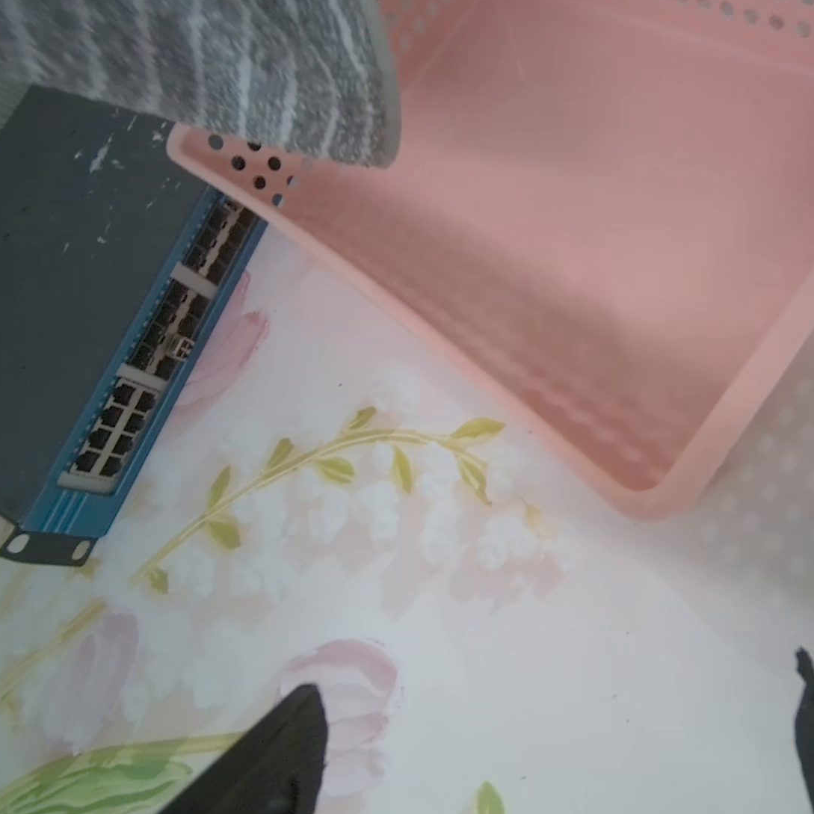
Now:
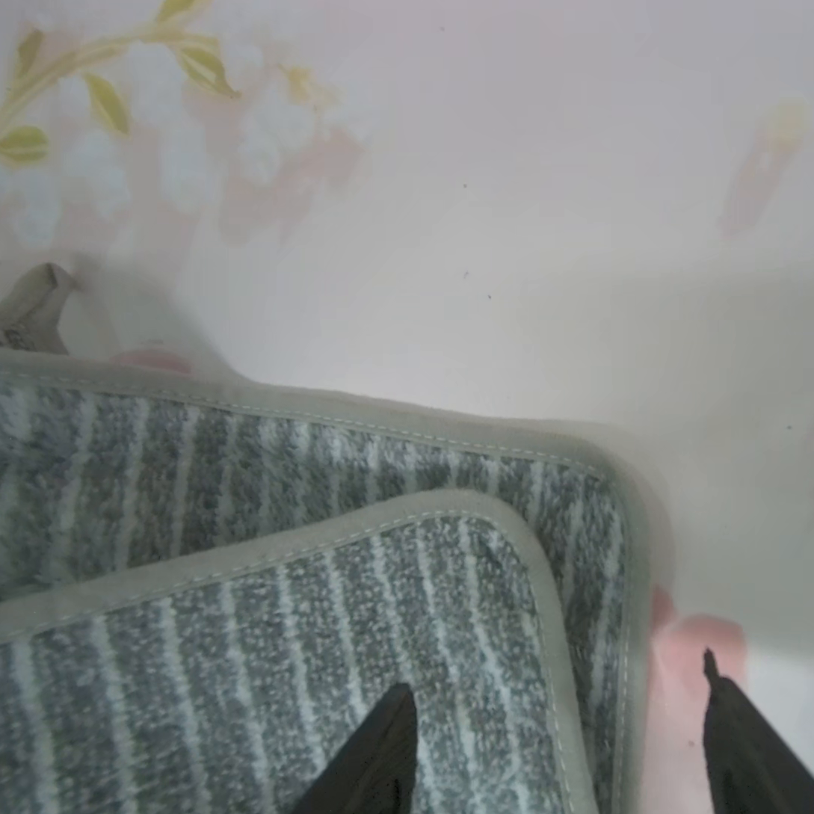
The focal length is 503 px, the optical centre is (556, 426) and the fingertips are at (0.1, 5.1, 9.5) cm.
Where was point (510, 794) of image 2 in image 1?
out of view
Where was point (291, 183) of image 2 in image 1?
[508, 576]
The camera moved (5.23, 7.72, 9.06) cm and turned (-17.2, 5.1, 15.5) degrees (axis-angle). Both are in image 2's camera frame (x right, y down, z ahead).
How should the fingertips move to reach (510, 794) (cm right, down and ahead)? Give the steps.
In image 1: out of view, so can't triangulate
Estimated depth ≈ 14.7 cm
Right of the camera ≈ -1.3 cm
Down from the camera ≈ 10.1 cm
From the fingertips = (right, down, depth) - fingertips = (-1.3, 10.1, 14.7) - (0.1, 5.1, 9.5) = (-1.4, 5.0, 5.2) cm
Between the fingers? no
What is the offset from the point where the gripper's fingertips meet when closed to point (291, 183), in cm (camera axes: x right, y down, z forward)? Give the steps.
In image 1: (508, 576)
Lens distortion: small, but non-square pixels can throw off triangulation
Estimated depth ≈ 17.0 cm
Right of the camera ≈ -9.0 cm
Down from the camera ≈ -7.7 cm
From the fingertips = (right, down, depth) - fingertips = (-9.0, -7.7, 17.0) - (0.1, 5.1, 9.5) = (-9.1, -12.8, 7.5) cm
Between the fingers? no
